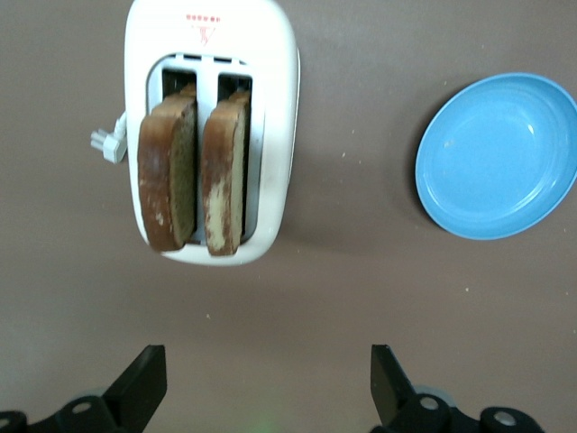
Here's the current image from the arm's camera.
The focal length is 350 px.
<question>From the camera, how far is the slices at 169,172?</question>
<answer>Depth: 0.21 metres.</answer>
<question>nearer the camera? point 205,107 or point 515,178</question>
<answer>Point 205,107, it seems.</answer>
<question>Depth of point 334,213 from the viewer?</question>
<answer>Looks like 0.46 metres.</answer>
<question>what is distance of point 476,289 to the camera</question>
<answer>About 0.50 metres from the camera.</answer>
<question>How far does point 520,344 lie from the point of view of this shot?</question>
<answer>Around 0.54 metres.</answer>
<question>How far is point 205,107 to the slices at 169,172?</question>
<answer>0.08 metres</answer>
